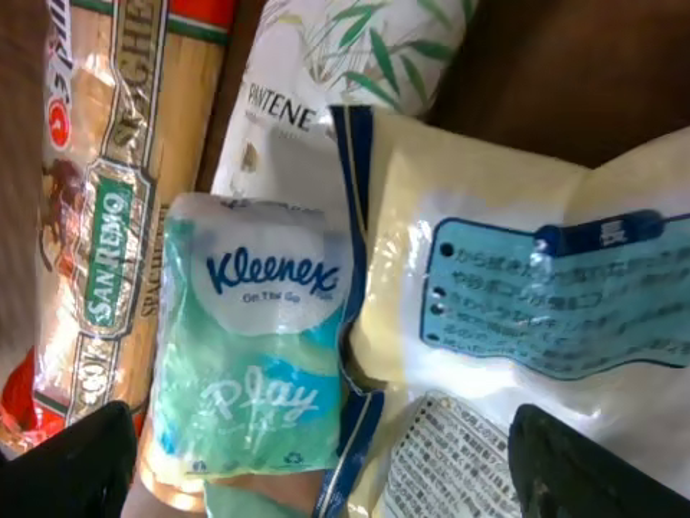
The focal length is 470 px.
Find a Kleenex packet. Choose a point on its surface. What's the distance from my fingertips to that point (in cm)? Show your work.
Where the fingertips would meet: at (319, 428), depth ≈ 9.5 cm
Kleenex packet: at (249, 346), depth ≈ 10.8 cm
Forward = object depth - fingertip depth = 10.8 - 9.5 = 1.3 cm
Right of the fingertips ≈ -1.6 cm
Down from the fingertips ≈ -1.4 cm
Straight-line distance = √(forward² + right² + down²) = √(1.3² + (-1.6)² + (-1.4)²) = 2.5 cm
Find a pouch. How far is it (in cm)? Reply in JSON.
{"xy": [555, 259], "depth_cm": 8.2}
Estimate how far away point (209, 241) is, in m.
0.103
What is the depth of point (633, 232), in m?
0.079
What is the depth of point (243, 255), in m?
0.104
